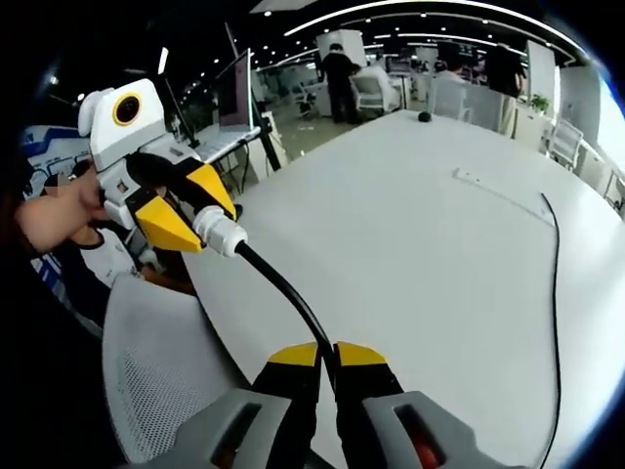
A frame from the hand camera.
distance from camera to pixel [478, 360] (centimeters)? About 16.5cm.
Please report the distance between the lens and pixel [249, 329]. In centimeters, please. About 26.8cm.
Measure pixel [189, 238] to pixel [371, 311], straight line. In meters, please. About 0.226m.
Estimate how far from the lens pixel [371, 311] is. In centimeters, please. About 25.2cm.
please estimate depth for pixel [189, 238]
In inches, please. About 3.8in.
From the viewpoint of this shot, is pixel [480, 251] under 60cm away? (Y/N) Y.
